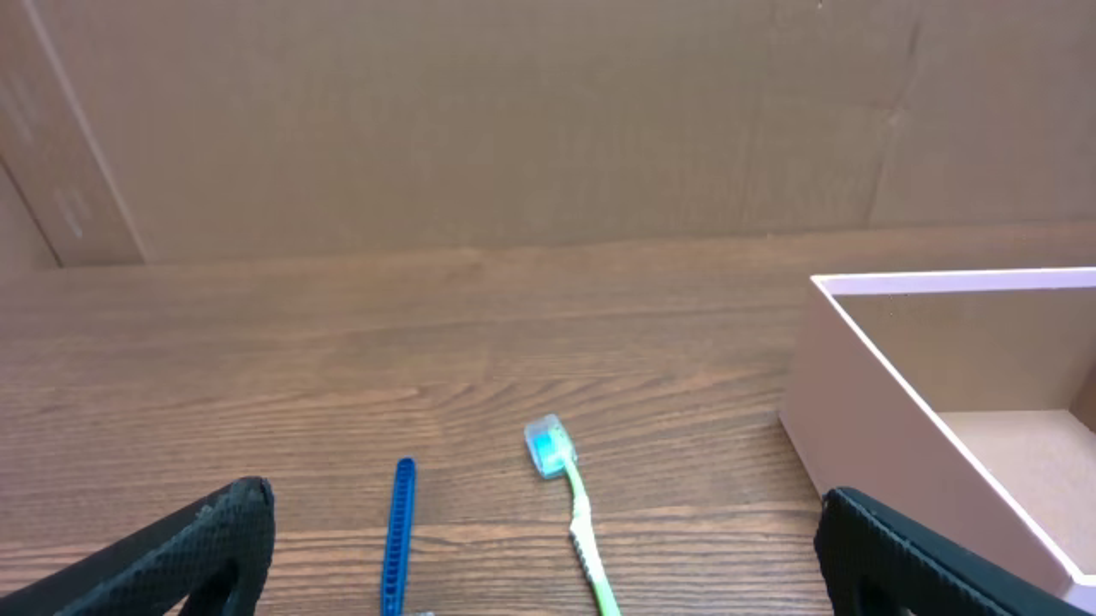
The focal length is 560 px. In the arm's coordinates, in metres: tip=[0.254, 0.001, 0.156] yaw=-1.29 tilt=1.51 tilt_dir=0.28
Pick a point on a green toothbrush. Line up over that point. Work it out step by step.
Green toothbrush: at (583, 531)
Where the gripper would land: below the picture
Offset right in the picture ≈ 0.014 m
Offset up in the picture ≈ 0.122 m
Picture right, in the arm's axes = (cos(yaw), sin(yaw)) = (cos(-1.29), sin(-1.29)) = (0.277, -0.961)
Picture up, in the arm's axes = (-sin(yaw), cos(yaw)) = (0.961, 0.277)
Move = offset right * picture right + offset up * picture up = 0.014 * (0.277, -0.961) + 0.122 * (0.961, 0.277) = (0.121, 0.020) m
New position = tip + move = (0.254, 0.001) + (0.121, 0.020) = (0.375, 0.021) m
Length of the move = sqrt(0.121^2 + 0.020^2) = 0.123 m
Lined up before moving (within 0.02 m)? 0.123 >= 0.02, so no
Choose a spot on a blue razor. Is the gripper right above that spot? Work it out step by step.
Blue razor: at (399, 531)
Where the gripper would land: below the picture
Offset right in the picture ≈ -0.079 m
Offset up in the picture ≈ 0.123 m
Picture right, in the arm's axes = (cos(yaw), sin(yaw)) = (cos(-1.29), sin(-1.29)) = (0.277, -0.961)
Picture up, in the arm's axes = (-sin(yaw), cos(yaw)) = (0.961, 0.277)
Move = offset right * picture right + offset up * picture up = -0.079 * (0.277, -0.961) + 0.123 * (0.961, 0.277) = (0.096, 0.110) m
New position = tip + move = (0.254, 0.001) + (0.096, 0.110) = (0.350, 0.111) m
Length of the move = sqrt(0.096^2 + 0.110^2) = 0.146 m
Lined up (within 0.02 m)? 0.146 >= 0.02, so no
